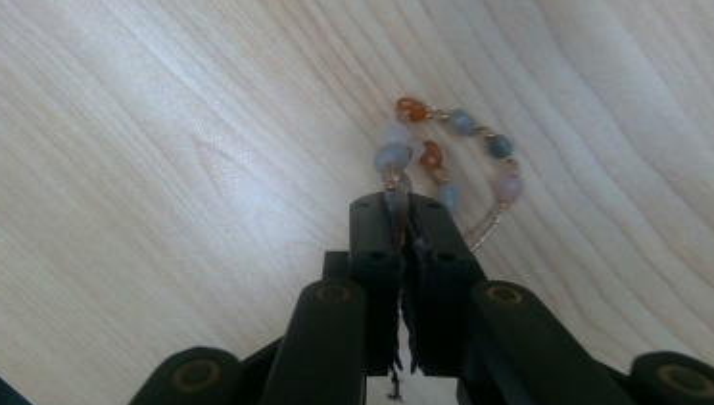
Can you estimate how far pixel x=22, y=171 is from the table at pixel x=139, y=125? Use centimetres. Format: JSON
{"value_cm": 4.6}
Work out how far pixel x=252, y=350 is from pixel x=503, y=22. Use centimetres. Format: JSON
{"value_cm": 14.6}
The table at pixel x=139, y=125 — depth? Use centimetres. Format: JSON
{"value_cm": 14.1}
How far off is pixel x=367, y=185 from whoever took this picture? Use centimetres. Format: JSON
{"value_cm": 14.6}
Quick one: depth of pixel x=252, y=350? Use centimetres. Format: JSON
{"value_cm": 15.9}
